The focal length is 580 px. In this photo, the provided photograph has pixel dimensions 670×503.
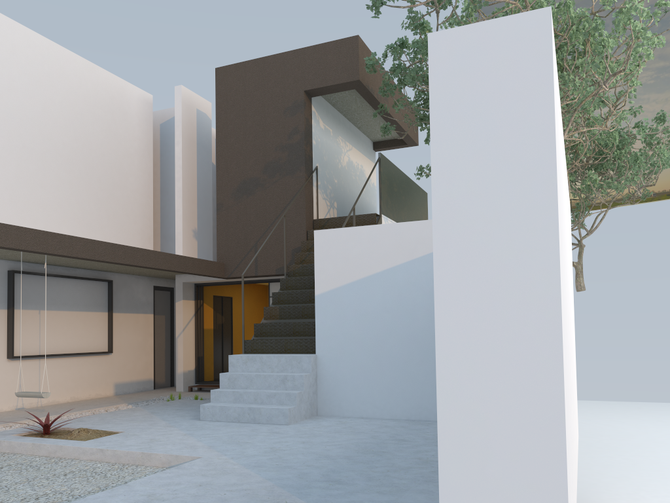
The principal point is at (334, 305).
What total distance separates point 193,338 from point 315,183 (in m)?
3.80

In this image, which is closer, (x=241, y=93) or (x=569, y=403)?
(x=569, y=403)

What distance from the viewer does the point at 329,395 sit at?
691cm

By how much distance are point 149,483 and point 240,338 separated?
343 inches

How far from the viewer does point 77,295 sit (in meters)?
9.55

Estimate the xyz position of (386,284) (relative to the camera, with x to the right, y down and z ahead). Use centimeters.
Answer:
(59, -25, 668)

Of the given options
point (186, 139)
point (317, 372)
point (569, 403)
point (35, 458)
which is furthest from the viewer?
point (186, 139)

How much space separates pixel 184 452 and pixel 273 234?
5.40m

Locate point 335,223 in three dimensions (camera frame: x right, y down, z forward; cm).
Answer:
(2, -138, 957)

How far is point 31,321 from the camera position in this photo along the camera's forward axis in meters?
8.73

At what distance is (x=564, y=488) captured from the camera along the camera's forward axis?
84.8 inches

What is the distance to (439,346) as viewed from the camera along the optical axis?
2.36 m

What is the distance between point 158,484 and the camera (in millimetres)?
3887

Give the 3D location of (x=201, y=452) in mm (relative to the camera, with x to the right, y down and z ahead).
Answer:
(-1133, 1242, 4916)

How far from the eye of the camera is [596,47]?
6881mm

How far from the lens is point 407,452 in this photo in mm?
4751

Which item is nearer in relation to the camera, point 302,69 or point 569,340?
point 569,340

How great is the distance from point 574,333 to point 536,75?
145 inches

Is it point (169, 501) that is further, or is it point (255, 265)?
point (255, 265)

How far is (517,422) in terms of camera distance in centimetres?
223

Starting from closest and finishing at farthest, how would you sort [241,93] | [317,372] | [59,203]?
[317,372]
[59,203]
[241,93]

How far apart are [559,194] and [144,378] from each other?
9.85 meters

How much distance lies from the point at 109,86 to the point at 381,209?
544 centimetres
